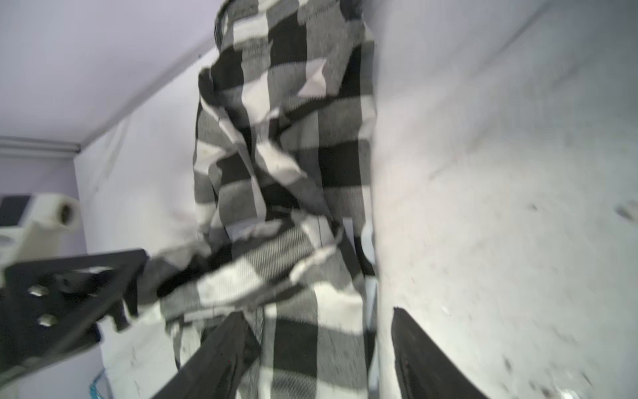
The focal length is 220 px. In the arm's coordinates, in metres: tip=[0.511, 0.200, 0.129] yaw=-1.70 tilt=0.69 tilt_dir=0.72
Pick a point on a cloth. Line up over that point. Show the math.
Cloth: at (280, 262)
Where the gripper would land: (381, 255)
Error right in the image ≈ -0.044 m
Error up in the image ≈ 0.008 m, after correcting for the viewing angle (in raw pixels, the point is below the landing spot)
Image right, in the arm's axes = (cos(yaw), sin(yaw)) = (cos(-1.70), sin(-1.70)) = (-0.129, -0.992)
Image up, in the arm's axes = (-sin(yaw), cos(yaw)) = (0.992, -0.129)
Move = error right · image right + error up · image up = -0.044 · (-0.129, -0.992) + 0.008 · (0.992, -0.129) = (0.014, 0.043) m
Goal = tip + move = (0.511, 0.200) + (0.014, 0.043) = (0.525, 0.243) m
Distance to move = √(0.014² + 0.043²) = 0.045 m
Lined up before moving (within 0.02 m)? 0.045 ≥ 0.02, so no
